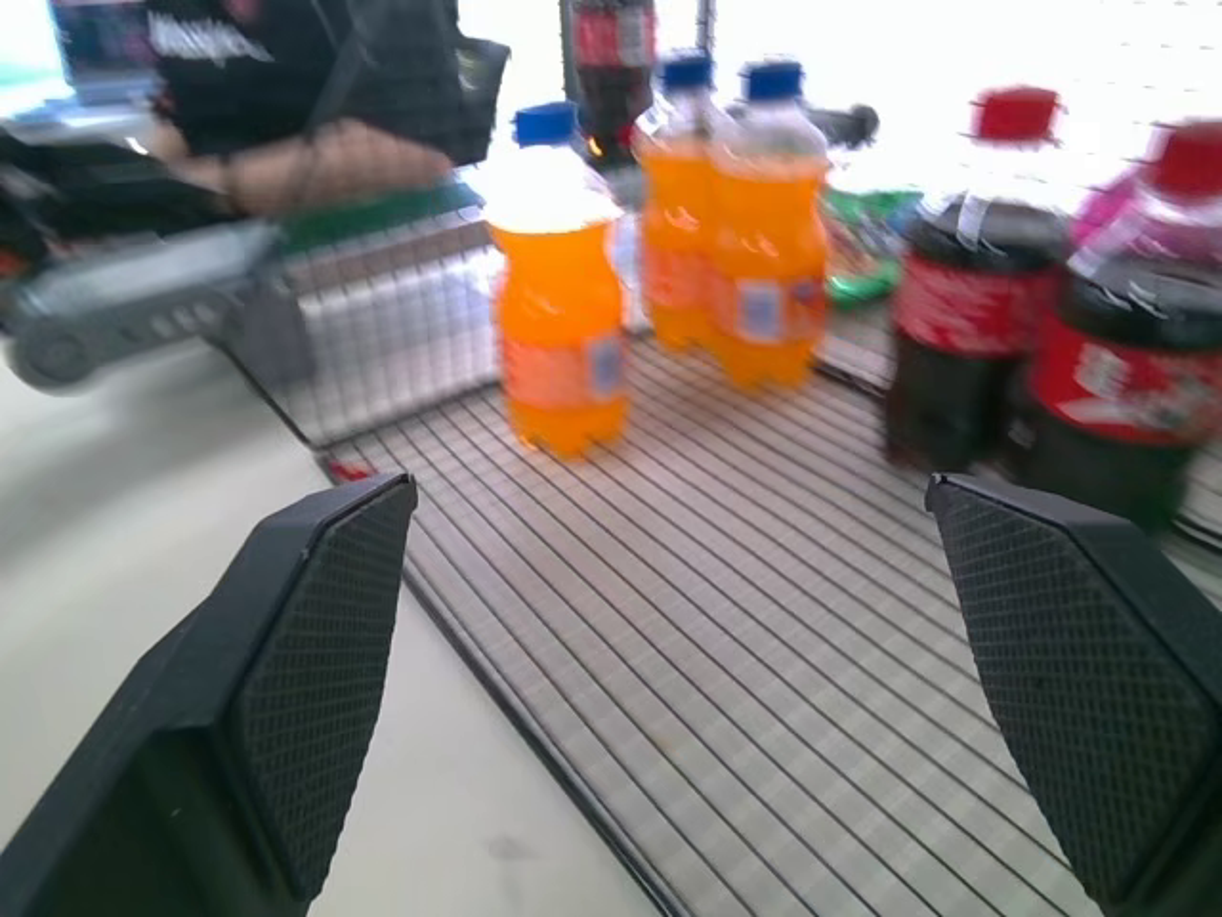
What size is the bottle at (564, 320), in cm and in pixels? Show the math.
Physical span ≈ 16.1 cm
Edges: (542, 106), (578, 456)
Span in pixels = √((578 − 542)² + (456 − 106)²) = 352 px
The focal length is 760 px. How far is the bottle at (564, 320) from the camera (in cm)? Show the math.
Distance = focal length × physical span ÷ span in pixels = 760 × 16.1 ÷ 352 = 34.8 cm
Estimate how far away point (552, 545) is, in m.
0.33
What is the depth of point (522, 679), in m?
0.27
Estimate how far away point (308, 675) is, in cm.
6.8
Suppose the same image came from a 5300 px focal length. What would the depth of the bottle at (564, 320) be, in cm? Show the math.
Distance = focal length × physical span ÷ span in pixels = 5300 × 16.1 ÷ 352 = 242.4 cm
